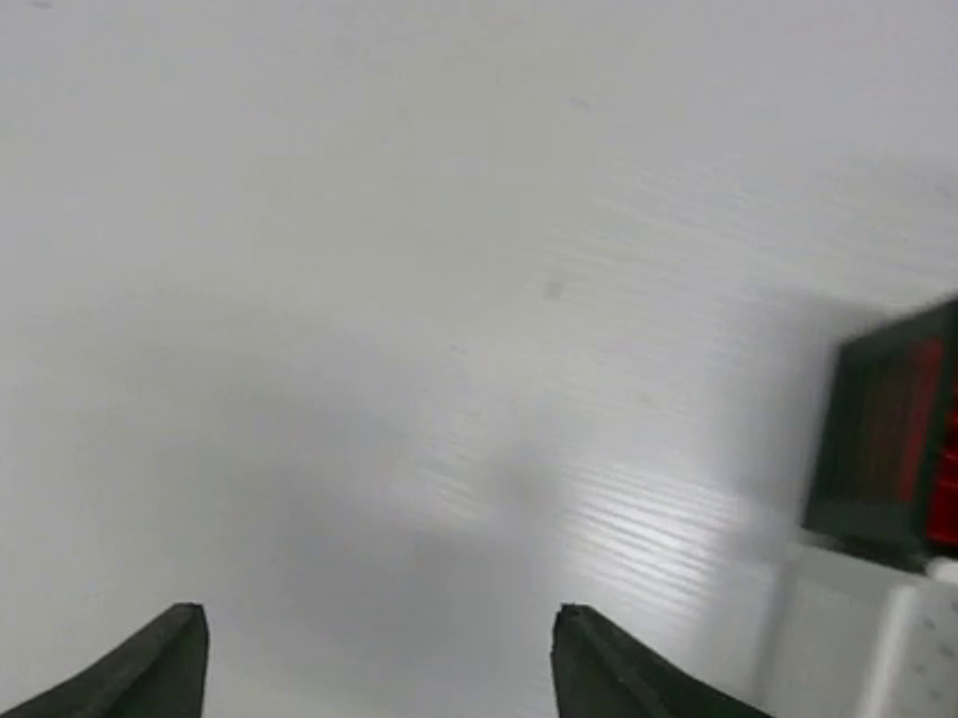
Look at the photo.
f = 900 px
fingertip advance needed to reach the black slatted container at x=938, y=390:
3.9 inches
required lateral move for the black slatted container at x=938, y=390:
right
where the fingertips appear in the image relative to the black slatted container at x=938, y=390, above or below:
below
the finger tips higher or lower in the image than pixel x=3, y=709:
higher
